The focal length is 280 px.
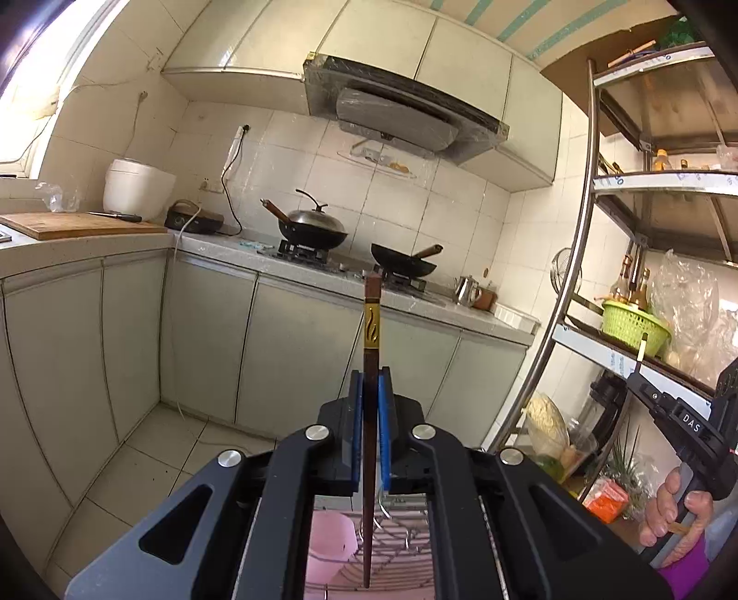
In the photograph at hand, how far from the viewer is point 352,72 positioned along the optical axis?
2.699 feet

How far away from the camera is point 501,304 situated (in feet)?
4.196

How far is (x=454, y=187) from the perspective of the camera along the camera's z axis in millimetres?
1484

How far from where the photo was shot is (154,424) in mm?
854

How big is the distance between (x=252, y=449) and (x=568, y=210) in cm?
175.5

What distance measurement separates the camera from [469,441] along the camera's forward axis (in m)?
1.214

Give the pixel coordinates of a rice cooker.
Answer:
[136, 189]

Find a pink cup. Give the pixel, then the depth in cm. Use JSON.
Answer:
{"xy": [330, 540], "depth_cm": 20.6}

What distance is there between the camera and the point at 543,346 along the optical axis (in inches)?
23.87

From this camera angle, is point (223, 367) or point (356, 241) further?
point (356, 241)

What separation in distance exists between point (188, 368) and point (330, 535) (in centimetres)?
101.0

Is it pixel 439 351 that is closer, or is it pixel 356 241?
pixel 439 351

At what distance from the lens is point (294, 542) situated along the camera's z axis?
43 mm

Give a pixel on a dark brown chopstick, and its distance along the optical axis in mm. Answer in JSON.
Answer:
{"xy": [371, 333], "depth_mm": 113}

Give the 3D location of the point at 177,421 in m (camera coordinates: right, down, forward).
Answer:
(-0.837, 0.505, 0.950)

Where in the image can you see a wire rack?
(392, 545)

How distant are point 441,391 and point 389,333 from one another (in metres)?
0.349

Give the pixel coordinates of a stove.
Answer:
[306,255]

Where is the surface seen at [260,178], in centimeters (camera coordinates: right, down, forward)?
(-58.1, -66.9, 133.0)

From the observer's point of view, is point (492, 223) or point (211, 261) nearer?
point (211, 261)

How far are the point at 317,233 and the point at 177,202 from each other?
646 mm

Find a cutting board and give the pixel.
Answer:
(79, 224)

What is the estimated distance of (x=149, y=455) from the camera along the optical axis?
70.3 centimetres
